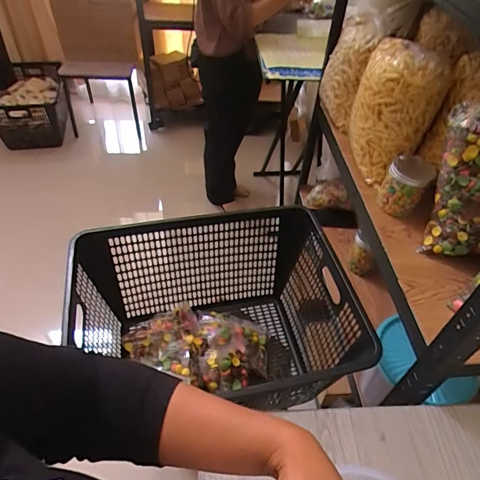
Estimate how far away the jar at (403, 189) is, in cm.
84.6
